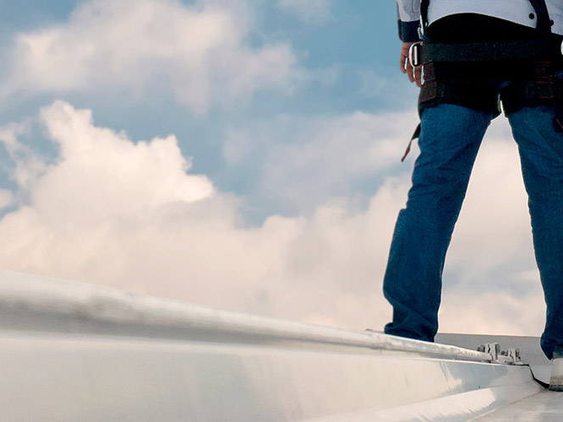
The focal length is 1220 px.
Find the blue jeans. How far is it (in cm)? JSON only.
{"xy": [547, 219], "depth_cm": 351.7}
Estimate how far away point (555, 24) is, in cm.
343.5
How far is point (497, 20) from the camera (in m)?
3.39
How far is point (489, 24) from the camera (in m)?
3.40
